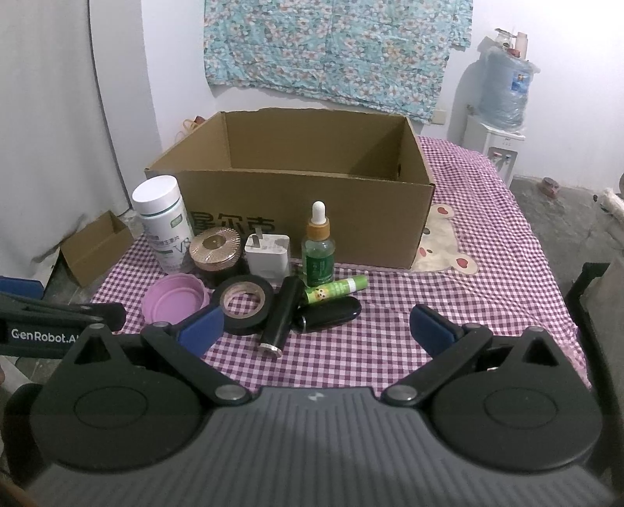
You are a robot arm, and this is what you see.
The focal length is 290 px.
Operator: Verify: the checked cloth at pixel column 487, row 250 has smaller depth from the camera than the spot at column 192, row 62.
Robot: yep
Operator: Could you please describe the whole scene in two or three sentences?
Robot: A gripper faces a table covered with a purple and white checked cloth, where a group of small items such as bottles, a roll of black tape and a white plug adapter sits in front of a cardboard box. Behind the table, a patterned blue cloth hangs against a white wall, and a large water bottle stands on a white dispenser to the right.
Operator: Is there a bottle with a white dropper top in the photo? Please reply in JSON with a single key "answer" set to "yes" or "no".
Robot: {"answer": "yes"}
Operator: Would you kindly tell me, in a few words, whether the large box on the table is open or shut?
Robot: It is open.
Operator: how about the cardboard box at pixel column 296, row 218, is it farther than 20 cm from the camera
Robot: yep
